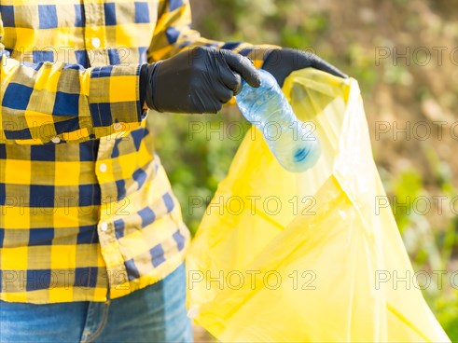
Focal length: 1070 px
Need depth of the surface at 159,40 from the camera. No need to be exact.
169 centimeters
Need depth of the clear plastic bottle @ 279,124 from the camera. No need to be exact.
150 centimeters
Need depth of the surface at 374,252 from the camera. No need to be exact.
143 centimeters
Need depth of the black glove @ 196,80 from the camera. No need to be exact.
130 centimeters
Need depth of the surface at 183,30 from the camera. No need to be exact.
169 centimeters
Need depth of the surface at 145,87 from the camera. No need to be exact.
134 centimeters
